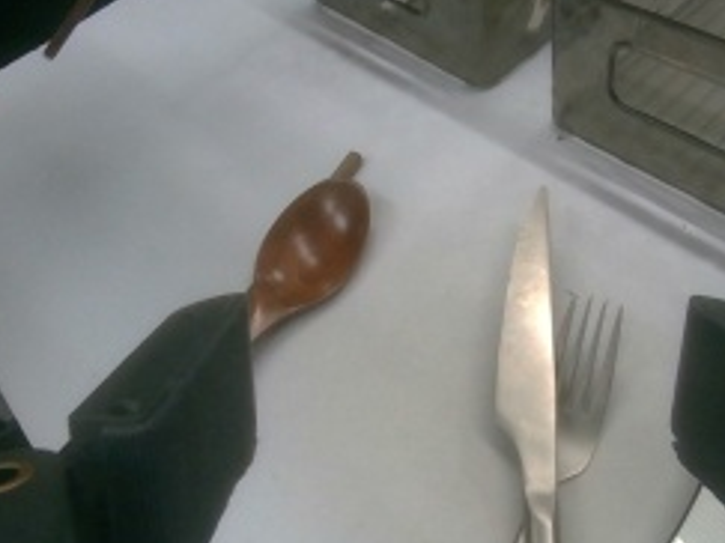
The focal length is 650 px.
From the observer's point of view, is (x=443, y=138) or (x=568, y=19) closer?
(x=568, y=19)

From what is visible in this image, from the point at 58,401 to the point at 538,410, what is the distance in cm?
20.1

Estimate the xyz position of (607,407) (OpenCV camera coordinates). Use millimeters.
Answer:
(87, 48, 223)

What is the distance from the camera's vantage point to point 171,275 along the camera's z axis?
30.8cm

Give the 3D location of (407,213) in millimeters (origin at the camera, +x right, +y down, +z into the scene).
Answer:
(21, -26, 297)

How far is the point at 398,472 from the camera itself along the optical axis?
229 mm

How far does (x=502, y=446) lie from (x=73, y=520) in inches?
7.31

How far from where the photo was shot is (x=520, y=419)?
214mm

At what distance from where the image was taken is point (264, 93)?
0.371m

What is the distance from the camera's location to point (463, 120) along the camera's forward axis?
0.322 meters

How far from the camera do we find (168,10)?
17.48 inches

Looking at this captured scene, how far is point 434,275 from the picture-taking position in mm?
273

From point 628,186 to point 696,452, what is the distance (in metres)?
0.208

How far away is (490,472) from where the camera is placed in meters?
0.221

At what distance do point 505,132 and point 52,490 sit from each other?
0.281 m

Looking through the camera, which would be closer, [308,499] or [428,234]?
[308,499]

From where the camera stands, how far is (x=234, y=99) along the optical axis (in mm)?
374

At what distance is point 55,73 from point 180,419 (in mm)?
423

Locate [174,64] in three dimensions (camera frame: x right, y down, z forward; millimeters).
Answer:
(-114, -126, 407)

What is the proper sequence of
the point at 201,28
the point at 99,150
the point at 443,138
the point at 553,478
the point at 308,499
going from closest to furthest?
the point at 553,478, the point at 308,499, the point at 443,138, the point at 99,150, the point at 201,28

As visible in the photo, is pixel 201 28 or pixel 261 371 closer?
pixel 261 371

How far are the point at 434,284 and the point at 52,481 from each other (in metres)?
0.215

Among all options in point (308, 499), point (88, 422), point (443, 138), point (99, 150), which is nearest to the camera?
point (88, 422)
